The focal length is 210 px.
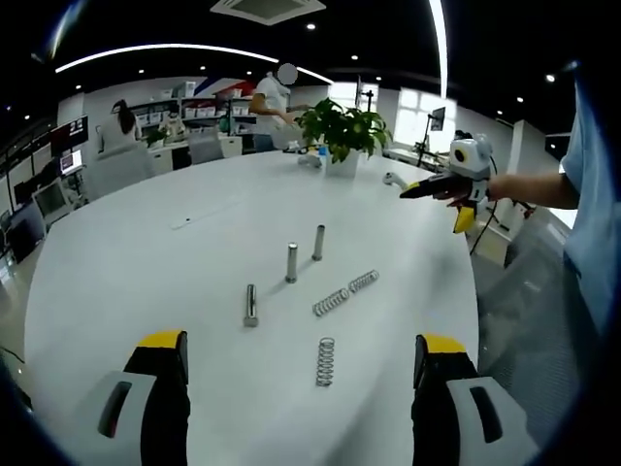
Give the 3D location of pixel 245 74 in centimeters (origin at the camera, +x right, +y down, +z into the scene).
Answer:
(-179.7, -500.1, 445.5)

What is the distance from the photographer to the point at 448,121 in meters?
3.55

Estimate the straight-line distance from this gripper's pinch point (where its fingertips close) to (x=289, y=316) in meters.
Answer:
0.12

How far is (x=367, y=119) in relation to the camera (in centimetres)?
66.4

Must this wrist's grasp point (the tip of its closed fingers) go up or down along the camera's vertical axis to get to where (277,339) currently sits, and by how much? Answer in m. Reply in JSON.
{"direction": "down", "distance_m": 0.048}

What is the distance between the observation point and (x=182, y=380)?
0.205 ft

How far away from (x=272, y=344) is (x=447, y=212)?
29.08 inches

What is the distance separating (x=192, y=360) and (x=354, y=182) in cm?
76.8

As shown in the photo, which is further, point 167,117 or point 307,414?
point 167,117

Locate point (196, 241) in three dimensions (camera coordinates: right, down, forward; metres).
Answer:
(-0.203, 0.001, 0.342)

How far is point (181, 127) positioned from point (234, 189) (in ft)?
14.18

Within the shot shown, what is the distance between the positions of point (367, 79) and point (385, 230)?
6.06m

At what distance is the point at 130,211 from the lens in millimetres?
436

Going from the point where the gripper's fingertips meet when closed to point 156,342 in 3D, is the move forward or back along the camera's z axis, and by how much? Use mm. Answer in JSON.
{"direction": "back", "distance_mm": 45}

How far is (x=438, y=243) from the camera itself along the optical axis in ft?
1.35

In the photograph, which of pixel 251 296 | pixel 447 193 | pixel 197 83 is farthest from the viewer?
pixel 197 83

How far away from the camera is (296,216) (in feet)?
1.49

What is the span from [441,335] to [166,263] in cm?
42.3

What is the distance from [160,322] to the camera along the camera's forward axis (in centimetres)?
19.0

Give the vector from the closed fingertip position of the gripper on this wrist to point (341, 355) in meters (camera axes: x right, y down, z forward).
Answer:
(0.033, 0.062, 0.074)

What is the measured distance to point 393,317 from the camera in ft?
0.77

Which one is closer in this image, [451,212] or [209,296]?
[209,296]

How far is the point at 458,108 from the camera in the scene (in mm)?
3225

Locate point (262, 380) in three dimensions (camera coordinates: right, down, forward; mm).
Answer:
(-41, 132, 159)

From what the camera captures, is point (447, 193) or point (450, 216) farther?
point (450, 216)

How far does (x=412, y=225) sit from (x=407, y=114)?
5.44 m

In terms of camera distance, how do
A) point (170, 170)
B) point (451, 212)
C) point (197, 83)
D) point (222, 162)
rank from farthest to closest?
point (197, 83)
point (170, 170)
point (222, 162)
point (451, 212)
